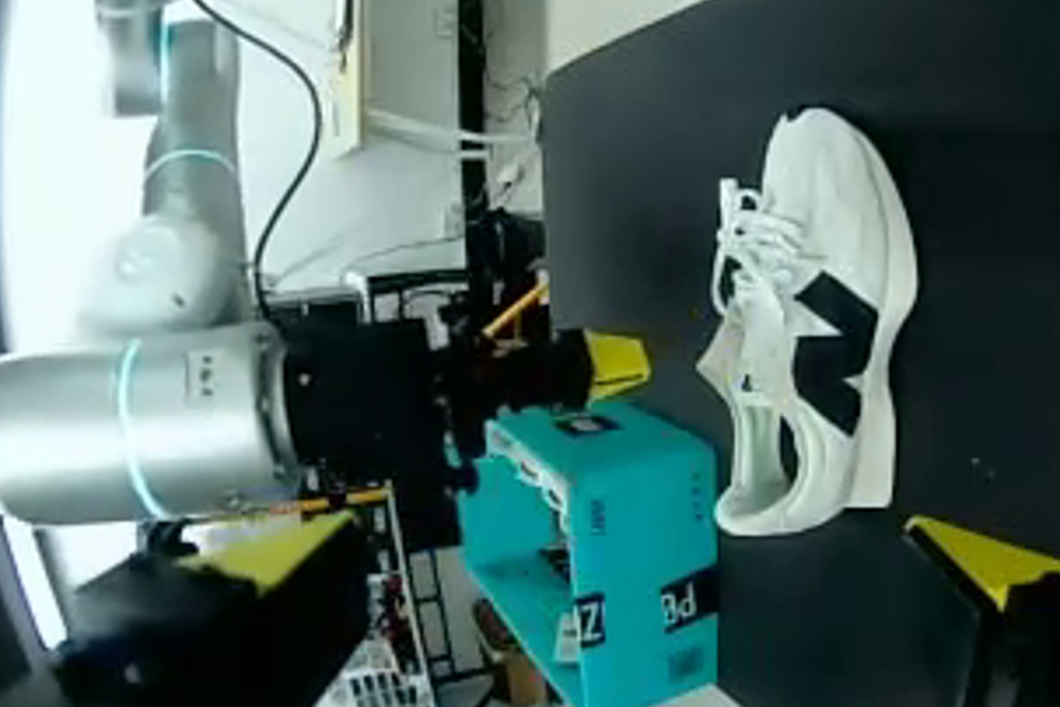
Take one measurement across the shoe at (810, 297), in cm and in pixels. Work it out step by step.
Real size ≈ 28.2 cm
Opposite edges: (783, 535), (832, 114)
Size in pixels = √((832 - 783)² + (535 - 114)²) = 424 px
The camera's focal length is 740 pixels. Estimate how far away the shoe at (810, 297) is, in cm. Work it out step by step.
Distance from the camera = focal length × real size / size in pixels = 740 × 28.2 / 424 = 49.2 cm
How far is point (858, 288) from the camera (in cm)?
44.9
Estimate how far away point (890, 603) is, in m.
0.493
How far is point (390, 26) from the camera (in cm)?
326.0
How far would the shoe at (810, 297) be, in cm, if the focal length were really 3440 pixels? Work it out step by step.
Distance from the camera = focal length × real size / size in pixels = 3440 × 28.2 / 424 = 228.8 cm
